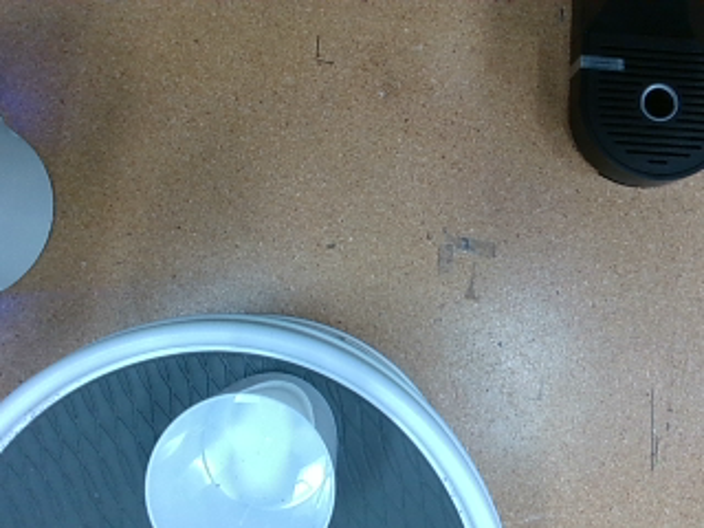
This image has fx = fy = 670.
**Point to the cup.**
(243,454)

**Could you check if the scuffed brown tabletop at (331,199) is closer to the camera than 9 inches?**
no

